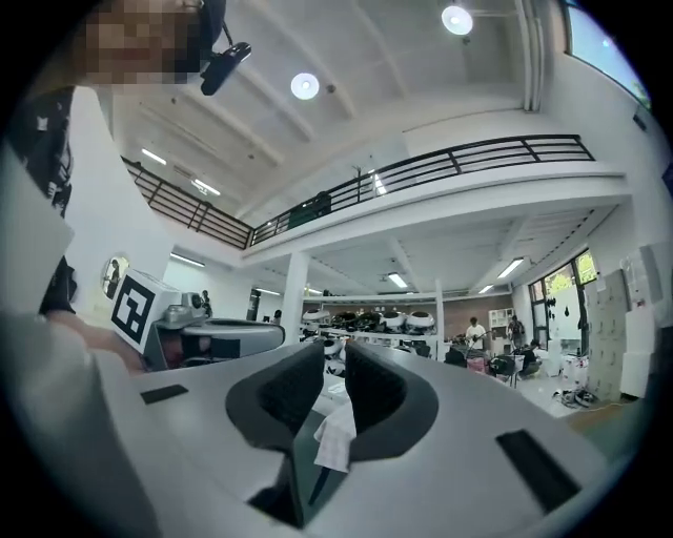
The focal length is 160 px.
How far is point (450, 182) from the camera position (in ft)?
5.096

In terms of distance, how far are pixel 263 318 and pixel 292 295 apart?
6.946 meters

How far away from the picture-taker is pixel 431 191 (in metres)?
1.667

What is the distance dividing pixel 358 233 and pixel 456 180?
4.835ft

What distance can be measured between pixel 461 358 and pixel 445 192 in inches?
92.02

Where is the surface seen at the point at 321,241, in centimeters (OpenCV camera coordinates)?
(-24.2, -41.9, 260.9)

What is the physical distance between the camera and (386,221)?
2.023 meters

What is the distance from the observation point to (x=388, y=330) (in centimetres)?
166.9

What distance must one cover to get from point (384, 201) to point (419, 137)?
2198 mm

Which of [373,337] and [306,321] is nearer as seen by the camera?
[373,337]

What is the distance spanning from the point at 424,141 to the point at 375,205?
212.3 centimetres

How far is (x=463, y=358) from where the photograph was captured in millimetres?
1784

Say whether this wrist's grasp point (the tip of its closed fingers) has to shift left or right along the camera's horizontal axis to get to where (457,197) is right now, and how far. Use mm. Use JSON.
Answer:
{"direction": "right", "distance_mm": 1469}

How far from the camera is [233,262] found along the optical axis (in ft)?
13.890

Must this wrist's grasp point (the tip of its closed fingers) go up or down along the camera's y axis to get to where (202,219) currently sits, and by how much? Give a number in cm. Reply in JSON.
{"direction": "up", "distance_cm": 136.2}

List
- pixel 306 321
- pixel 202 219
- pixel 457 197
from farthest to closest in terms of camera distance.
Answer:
pixel 202 219
pixel 306 321
pixel 457 197

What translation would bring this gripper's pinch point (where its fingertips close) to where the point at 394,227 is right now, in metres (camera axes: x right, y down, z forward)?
(0.762, -0.551, 1.828)

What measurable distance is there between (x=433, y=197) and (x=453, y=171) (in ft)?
2.753

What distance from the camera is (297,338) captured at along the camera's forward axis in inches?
97.30

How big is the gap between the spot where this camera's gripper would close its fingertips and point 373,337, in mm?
1984

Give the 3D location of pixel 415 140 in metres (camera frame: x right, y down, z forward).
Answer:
(1.664, -2.627, 2.587)

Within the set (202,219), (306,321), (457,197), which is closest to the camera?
(457,197)

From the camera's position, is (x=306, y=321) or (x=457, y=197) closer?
(x=457, y=197)

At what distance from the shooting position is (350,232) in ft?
7.576

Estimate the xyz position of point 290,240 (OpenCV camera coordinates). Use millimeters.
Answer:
(-909, -530, 3115)

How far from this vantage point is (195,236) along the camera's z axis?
10.960 ft

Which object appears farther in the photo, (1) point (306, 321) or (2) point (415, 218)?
(1) point (306, 321)
